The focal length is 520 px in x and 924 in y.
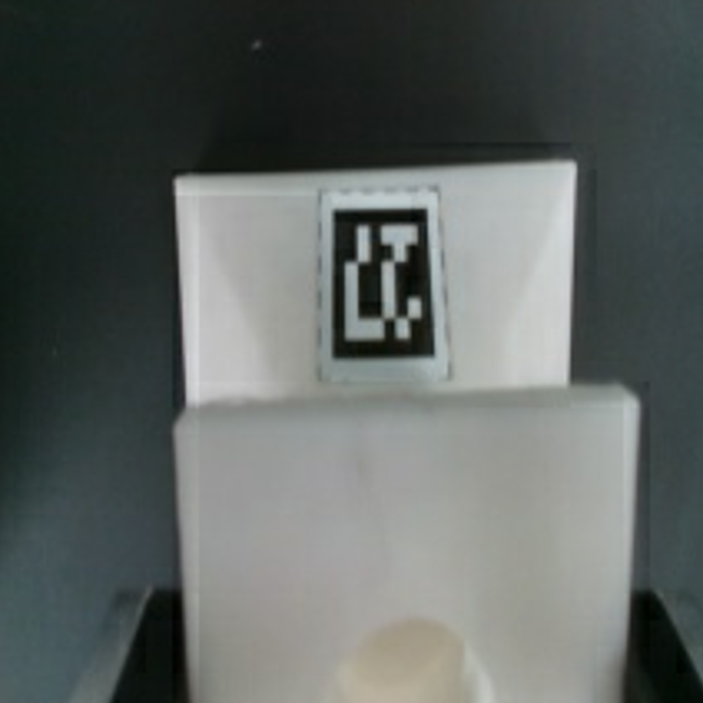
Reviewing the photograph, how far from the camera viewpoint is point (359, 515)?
69mm

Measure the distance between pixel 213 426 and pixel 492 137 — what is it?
8.1 centimetres

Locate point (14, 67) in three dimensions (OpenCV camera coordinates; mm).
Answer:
(-74, -35, 117)

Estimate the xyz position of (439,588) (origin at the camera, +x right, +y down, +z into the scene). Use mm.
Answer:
(12, 18, 70)

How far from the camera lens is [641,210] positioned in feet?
0.409

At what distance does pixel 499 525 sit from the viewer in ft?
0.229

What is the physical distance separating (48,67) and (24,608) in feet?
0.245

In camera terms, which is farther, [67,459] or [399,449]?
[67,459]

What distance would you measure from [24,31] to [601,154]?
132 mm

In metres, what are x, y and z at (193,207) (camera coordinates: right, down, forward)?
(-0.033, -0.017, 0.112)

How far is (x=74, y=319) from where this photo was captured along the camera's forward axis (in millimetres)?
124

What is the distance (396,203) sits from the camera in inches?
4.39

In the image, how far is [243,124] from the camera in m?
0.120

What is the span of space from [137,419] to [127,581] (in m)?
0.024

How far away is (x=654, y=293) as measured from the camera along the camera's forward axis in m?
0.127

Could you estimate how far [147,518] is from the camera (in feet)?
0.428

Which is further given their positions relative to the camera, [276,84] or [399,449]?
[276,84]

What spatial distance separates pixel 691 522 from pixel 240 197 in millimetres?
122

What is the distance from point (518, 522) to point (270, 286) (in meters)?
0.061

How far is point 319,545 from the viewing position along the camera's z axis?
0.229 feet

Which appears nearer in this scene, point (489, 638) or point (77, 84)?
point (489, 638)
